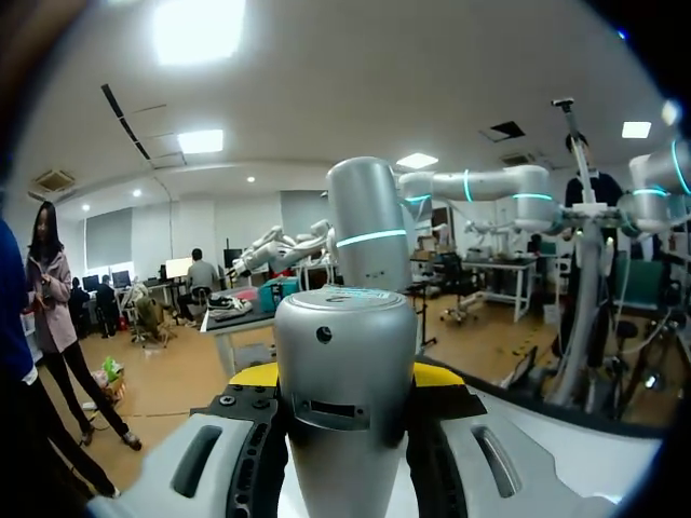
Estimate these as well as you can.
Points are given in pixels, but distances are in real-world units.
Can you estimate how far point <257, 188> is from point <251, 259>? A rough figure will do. 12 ft.
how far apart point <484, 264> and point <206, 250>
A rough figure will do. 16 ft.
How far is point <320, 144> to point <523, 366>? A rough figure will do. 11 ft.
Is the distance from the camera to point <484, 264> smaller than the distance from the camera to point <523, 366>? No.
